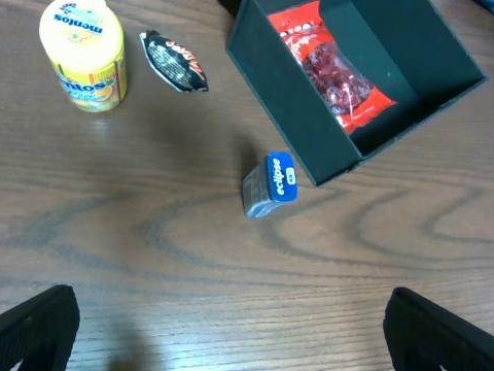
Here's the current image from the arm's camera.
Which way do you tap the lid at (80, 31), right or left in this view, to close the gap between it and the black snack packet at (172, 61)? Right.
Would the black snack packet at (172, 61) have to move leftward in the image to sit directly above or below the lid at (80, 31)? Yes.
